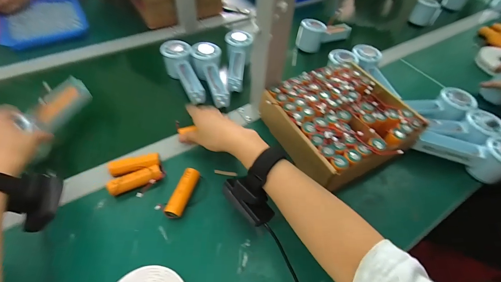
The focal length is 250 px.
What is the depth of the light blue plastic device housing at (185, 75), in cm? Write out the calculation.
Endpoints: (172, 39), (194, 103)
Actual size ≈ 13.8 cm
Size in pixels = √((194 − 172)² + (103 − 39)²) = 68 px
Depth = focal length × actual size / size in pixels = 250 × 13.8 / 68 = 50.7 cm
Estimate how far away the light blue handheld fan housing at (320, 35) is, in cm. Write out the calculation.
Endpoints: (298, 28), (348, 36)
Actual size ≈ 12.9 cm
Size in pixels = √((348 − 298)² + (36 − 28)²) = 51 px
Depth = focal length × actual size / size in pixels = 250 × 12.9 / 51 = 63.2 cm
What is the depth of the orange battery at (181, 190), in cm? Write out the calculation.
Endpoints: (194, 168), (170, 217)
Actual size ≈ 7.9 cm
Size in pixels = √((194 − 170)² + (217 − 168)²) = 55 px
Depth = focal length × actual size / size in pixels = 250 × 7.9 / 55 = 35.9 cm
